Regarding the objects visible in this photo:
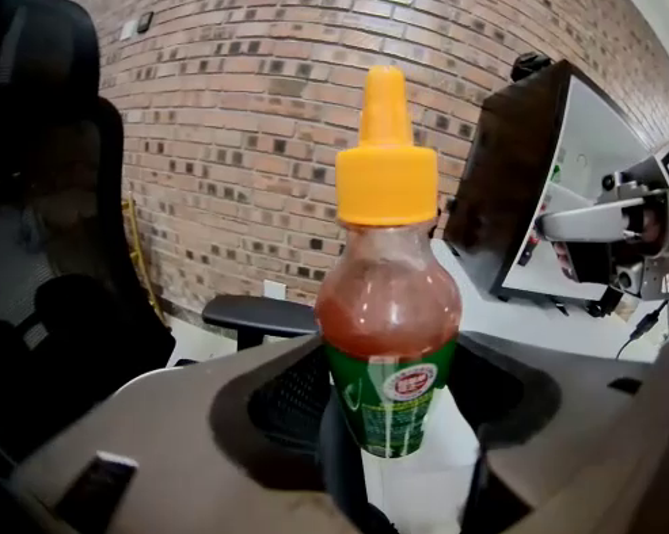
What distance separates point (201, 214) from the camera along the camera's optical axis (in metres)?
0.719

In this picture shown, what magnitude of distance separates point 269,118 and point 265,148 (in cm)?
9.1

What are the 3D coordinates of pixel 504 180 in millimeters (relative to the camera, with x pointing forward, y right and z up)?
(299, 340, 169)

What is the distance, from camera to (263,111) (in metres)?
0.510

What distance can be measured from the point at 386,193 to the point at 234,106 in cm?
74.1

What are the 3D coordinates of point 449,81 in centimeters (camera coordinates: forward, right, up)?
(36.7, 30.0, 51.9)

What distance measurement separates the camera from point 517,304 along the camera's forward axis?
0.326 meters

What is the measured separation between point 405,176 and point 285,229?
682 millimetres

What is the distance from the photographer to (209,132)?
1.844 ft

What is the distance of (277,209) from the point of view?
660 millimetres

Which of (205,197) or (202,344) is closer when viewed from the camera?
(205,197)

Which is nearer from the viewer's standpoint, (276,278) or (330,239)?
(330,239)

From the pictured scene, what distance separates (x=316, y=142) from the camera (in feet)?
1.757

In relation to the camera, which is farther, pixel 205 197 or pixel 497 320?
pixel 205 197

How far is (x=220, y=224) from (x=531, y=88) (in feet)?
3.201

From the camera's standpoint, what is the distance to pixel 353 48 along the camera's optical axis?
0.375 meters

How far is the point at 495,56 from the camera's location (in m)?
0.279

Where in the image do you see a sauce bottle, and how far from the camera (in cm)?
(390,327), 5.4 cm
